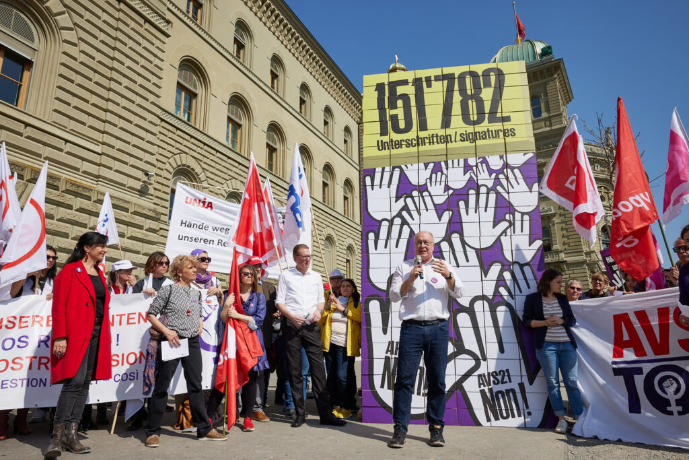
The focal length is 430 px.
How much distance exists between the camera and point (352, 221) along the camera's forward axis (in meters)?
27.9

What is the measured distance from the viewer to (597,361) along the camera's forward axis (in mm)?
4828

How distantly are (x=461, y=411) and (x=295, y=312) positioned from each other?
2281 millimetres

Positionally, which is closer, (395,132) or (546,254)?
(395,132)

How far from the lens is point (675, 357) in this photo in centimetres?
439

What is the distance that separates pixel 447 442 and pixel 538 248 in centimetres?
259

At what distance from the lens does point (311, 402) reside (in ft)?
22.7

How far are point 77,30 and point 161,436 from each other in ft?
33.8

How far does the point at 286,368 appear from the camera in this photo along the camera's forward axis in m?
5.68

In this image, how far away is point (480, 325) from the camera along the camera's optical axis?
5.23m

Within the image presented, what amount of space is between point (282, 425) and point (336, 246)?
20447 millimetres

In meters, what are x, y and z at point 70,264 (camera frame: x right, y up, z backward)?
(-2.60, -0.33, -4.06)

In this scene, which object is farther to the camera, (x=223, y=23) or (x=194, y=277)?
(x=223, y=23)

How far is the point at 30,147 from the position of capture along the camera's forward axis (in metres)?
9.06

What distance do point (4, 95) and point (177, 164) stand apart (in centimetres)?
517

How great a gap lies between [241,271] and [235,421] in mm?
1665

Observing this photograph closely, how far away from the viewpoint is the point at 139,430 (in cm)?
477

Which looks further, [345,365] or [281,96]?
[281,96]

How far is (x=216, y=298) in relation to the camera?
5.52 metres

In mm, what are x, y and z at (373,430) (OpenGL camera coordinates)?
(321, -2246, -4809)

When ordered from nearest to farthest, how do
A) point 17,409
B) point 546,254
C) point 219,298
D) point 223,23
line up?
point 17,409 → point 219,298 → point 223,23 → point 546,254

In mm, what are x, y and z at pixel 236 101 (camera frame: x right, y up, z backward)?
(-4532, 5393, -17953)

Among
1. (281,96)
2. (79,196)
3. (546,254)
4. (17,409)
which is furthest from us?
(546,254)
